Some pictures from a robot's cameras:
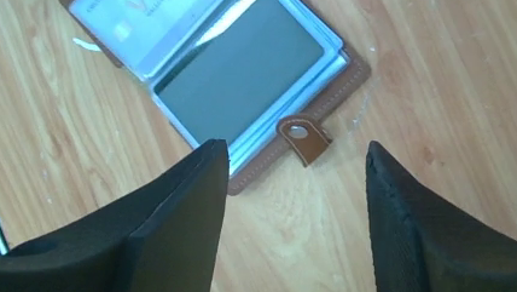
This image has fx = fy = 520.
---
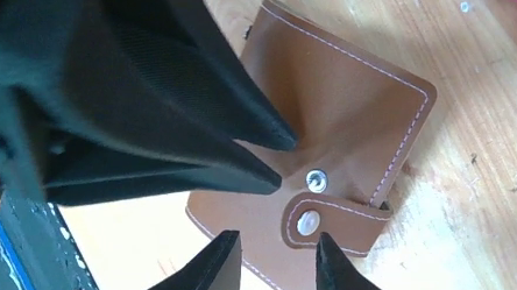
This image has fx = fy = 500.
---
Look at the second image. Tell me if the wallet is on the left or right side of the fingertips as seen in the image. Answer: Right.
